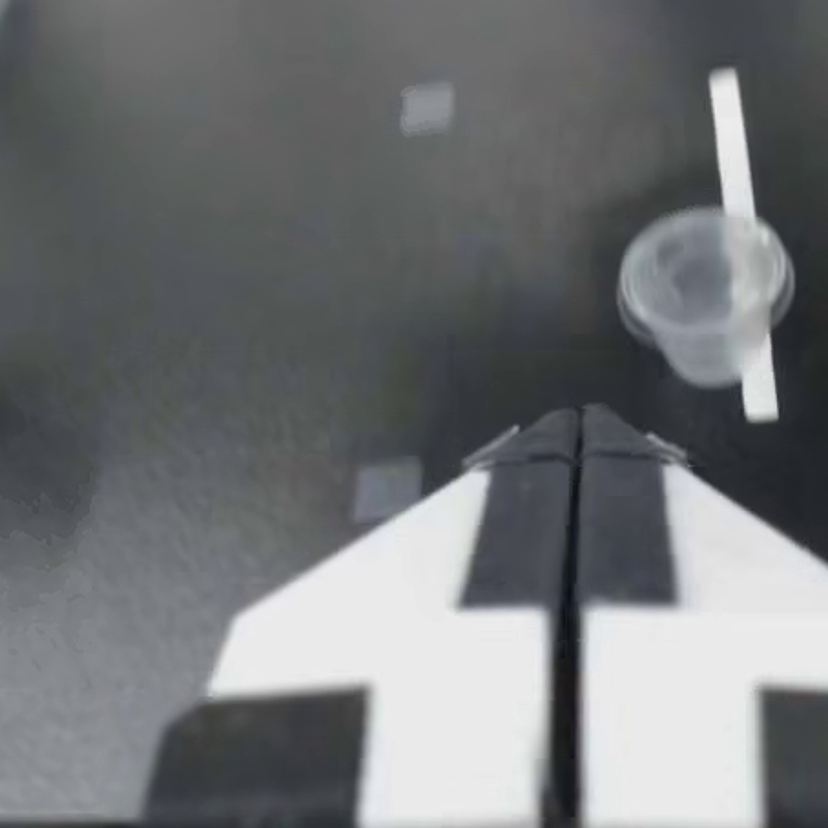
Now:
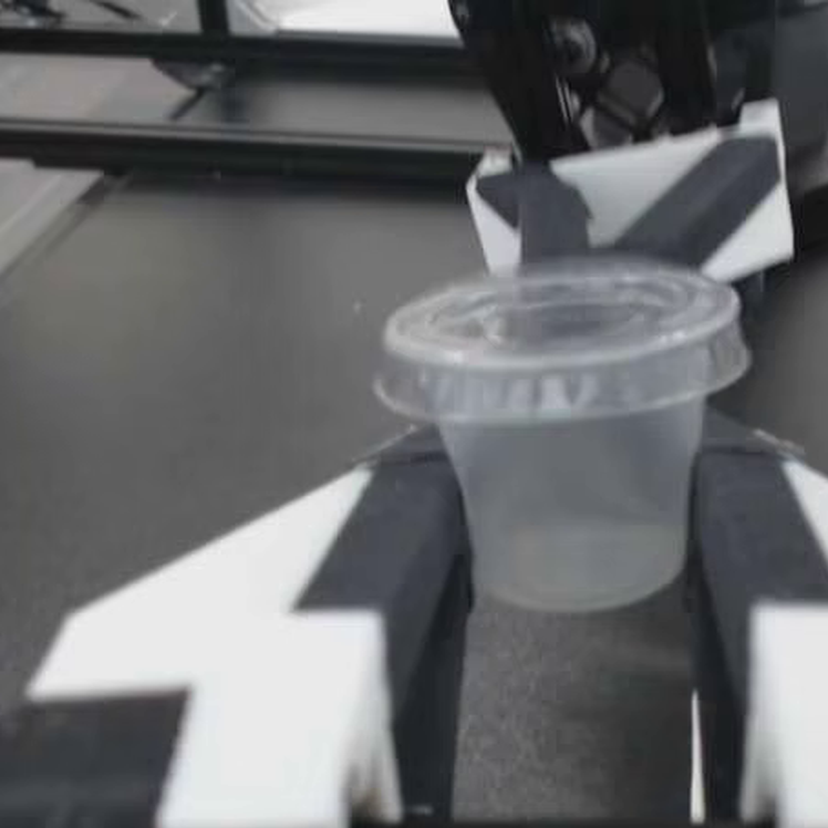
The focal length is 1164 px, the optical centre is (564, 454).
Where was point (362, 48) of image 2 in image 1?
out of view
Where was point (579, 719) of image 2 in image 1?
[619, 122]
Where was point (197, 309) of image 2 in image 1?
out of view
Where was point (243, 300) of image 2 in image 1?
out of view
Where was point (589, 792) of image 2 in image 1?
[636, 168]
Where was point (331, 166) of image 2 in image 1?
out of view
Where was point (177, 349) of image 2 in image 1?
out of view
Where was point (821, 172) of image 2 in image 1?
out of view
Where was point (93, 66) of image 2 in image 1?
out of view
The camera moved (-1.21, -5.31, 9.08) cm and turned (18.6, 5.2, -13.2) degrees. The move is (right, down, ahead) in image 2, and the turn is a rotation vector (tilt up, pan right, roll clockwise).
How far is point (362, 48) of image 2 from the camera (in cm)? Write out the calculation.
Same point in image 1: out of view, so can't triangulate
Depth ~ 79.6 cm
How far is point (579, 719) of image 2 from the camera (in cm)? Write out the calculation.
Same point in image 1: (619, 122)
Lens distortion: small
With the camera's turn undone = (619, 122) rotated by (-18.6, -5.2, 13.2) degrees = (542, 514)
Parallax in y = 514 - 719 = -205 px
Pixels from centre = 514 - 454 = 60 px
Depth = (focal length * move down - pixels from centre * move ahead) / parallax = (1164 * (-5.31) - 60 * 9.08) / (-205) = (-6180.84 - 544.8) / (-205) = -6725.64 / (-205) = 32.8 cm
